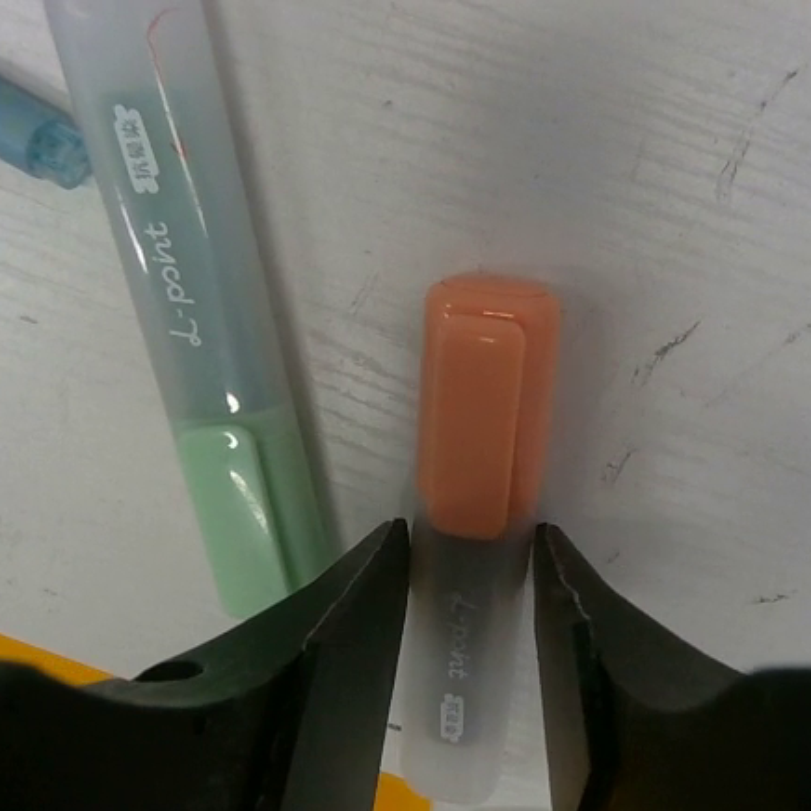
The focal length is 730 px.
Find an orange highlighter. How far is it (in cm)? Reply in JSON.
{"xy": [490, 361], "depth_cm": 12.3}
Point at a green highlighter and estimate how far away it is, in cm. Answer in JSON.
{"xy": [138, 60], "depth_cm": 11.2}
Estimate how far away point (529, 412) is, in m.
0.13
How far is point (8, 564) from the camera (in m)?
0.16
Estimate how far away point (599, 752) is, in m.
0.07
